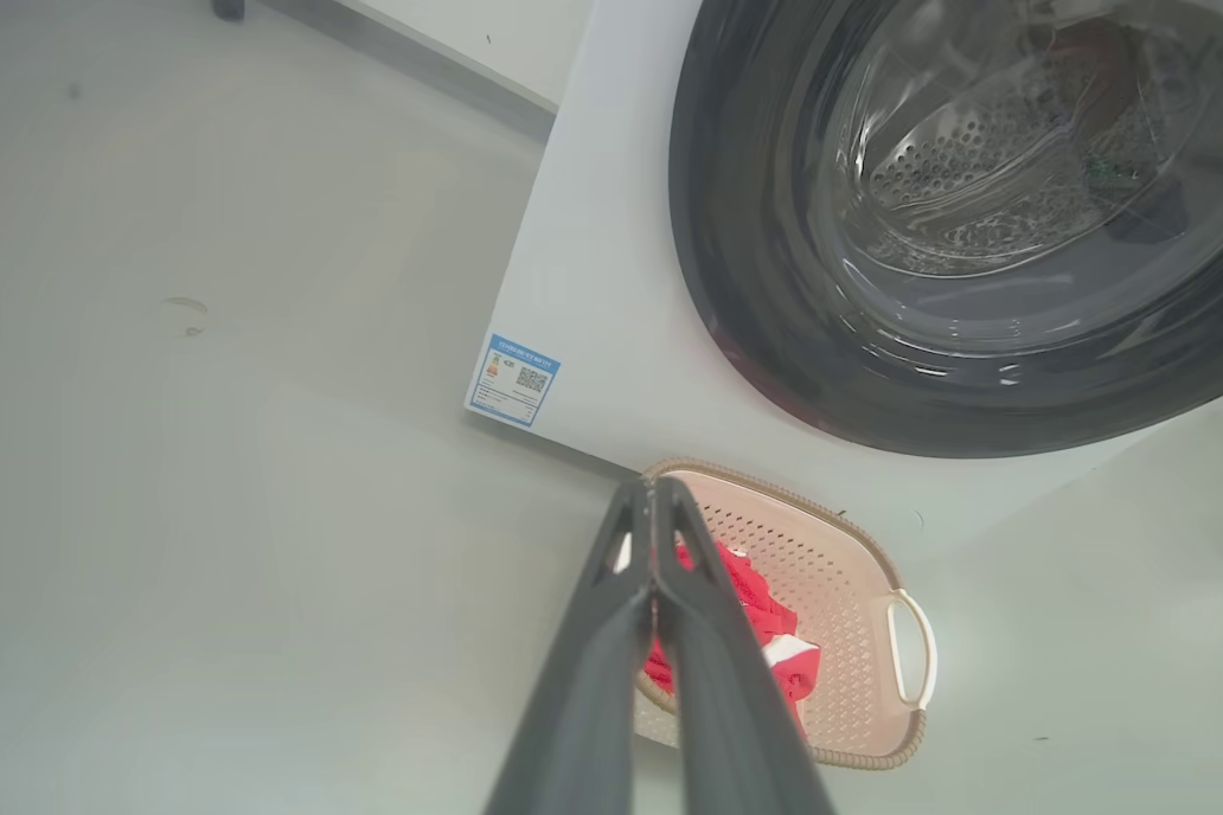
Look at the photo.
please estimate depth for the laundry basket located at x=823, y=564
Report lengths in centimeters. around 64 cm
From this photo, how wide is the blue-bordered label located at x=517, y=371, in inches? around 3 in
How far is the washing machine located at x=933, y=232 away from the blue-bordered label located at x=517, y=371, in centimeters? around 39 cm
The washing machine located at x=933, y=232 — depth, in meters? around 0.45 m
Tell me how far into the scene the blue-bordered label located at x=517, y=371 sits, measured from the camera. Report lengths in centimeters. around 58 cm
